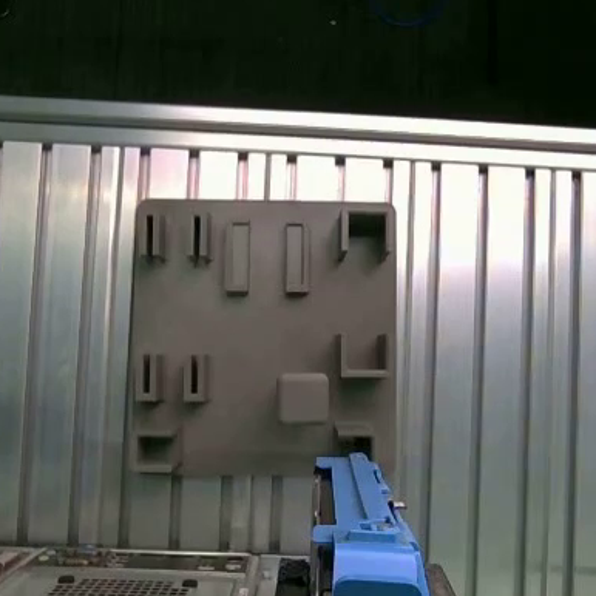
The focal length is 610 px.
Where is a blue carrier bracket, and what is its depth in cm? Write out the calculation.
Position in the image: (379, 564)
Edges: (333, 579), (423, 568)
Apparent span = sqrt((423 - 333)**2 + (579 - 568)**2) = 91 px
Actual span ~ 1.8 cm
Depth = focal length * actual span / apparent span = 610 * 1.8 / 91 = 12.1 cm
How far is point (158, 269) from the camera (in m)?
0.480
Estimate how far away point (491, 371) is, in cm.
50.1
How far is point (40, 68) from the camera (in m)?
1.321
